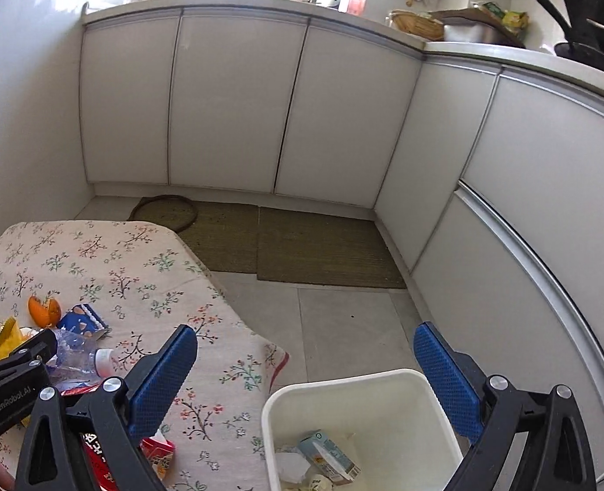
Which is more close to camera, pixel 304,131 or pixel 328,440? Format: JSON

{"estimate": "pixel 328,440"}

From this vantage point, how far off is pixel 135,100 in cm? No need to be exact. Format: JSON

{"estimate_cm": 68}

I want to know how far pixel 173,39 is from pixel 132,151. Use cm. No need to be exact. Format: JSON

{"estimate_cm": 42}

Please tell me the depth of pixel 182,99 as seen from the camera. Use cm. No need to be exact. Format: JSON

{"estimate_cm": 72}

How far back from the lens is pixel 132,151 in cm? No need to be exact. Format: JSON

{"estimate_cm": 80}

